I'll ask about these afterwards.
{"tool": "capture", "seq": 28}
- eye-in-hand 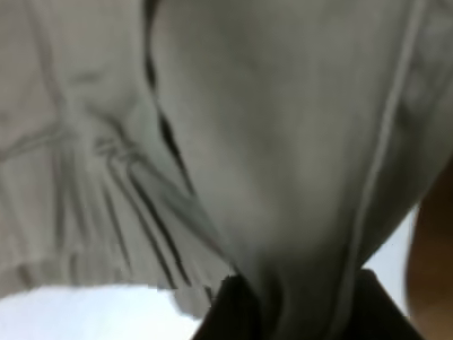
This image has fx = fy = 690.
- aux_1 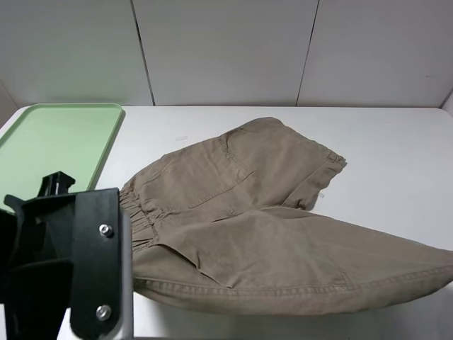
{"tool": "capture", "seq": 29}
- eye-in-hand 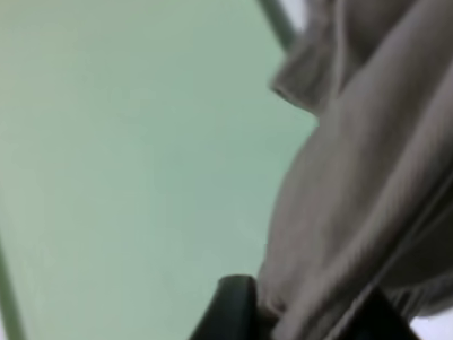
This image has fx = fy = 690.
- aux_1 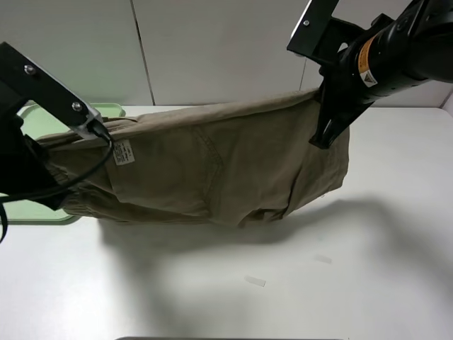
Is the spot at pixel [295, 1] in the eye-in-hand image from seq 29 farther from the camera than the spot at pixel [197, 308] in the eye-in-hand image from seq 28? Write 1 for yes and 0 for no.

1

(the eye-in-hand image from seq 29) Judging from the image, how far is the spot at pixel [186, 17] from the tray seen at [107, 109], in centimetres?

~8.2 cm

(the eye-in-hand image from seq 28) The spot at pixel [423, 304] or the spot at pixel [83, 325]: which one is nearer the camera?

the spot at pixel [423, 304]

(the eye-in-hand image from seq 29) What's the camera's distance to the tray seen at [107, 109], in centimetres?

~45.4 cm

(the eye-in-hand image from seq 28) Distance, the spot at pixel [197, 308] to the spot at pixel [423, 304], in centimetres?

~9.1 cm

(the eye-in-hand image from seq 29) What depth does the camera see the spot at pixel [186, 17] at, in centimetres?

~42.2 cm

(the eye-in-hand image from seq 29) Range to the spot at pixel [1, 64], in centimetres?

~52.5 cm

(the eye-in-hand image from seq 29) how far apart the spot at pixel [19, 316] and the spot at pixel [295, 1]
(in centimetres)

~27.9 cm

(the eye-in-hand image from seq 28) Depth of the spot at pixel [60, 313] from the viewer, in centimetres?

~30.8 cm

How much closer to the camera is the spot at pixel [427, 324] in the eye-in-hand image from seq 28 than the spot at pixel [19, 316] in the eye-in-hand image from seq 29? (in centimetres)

21.8 cm

